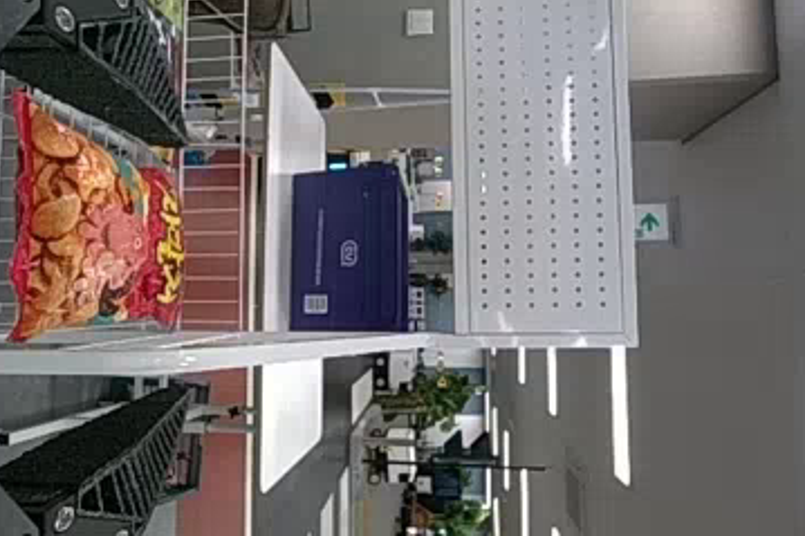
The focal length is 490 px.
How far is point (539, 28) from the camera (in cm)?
54.5
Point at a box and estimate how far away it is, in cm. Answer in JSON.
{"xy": [350, 205], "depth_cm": 142.9}
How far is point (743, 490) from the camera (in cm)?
231.1
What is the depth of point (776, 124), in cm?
208.6
